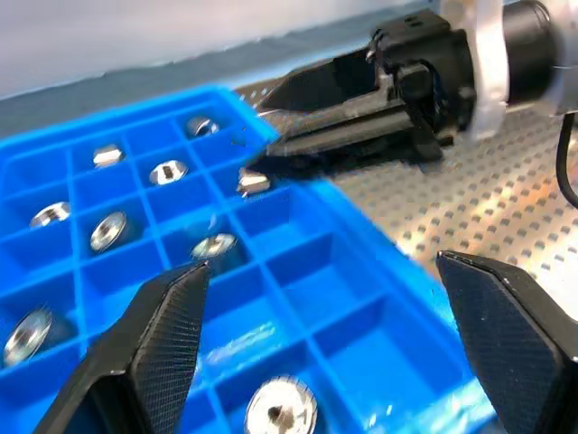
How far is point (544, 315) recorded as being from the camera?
6.6 centimetres

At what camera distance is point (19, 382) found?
7.12 inches

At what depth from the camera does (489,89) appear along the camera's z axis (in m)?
0.143

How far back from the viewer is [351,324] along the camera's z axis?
19.8cm

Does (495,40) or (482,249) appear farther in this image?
(482,249)

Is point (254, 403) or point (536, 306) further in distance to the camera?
point (254, 403)

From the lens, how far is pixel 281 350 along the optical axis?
17.7 centimetres

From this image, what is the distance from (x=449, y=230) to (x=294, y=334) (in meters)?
0.192

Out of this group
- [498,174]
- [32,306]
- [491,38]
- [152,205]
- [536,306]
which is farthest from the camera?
[498,174]

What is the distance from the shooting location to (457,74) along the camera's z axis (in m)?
0.144

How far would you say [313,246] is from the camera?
9.20 inches

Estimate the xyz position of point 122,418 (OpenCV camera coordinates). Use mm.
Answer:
(-29, 34, 61)

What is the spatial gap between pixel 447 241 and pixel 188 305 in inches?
10.50

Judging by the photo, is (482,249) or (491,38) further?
(482,249)

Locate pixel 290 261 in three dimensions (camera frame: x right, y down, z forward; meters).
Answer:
(0.001, 0.027, 0.232)

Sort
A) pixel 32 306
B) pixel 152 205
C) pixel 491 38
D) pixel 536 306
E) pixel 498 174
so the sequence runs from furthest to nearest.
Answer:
pixel 498 174 → pixel 152 205 → pixel 32 306 → pixel 491 38 → pixel 536 306

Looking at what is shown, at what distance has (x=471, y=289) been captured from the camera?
0.284 feet

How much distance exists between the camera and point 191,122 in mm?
351

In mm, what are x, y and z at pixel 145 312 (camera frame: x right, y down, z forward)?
(-29, 19, 71)

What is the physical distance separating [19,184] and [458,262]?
350 mm

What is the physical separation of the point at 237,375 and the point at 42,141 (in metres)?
0.275

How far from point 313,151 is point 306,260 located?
0.107 m

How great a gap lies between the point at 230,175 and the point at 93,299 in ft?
0.443
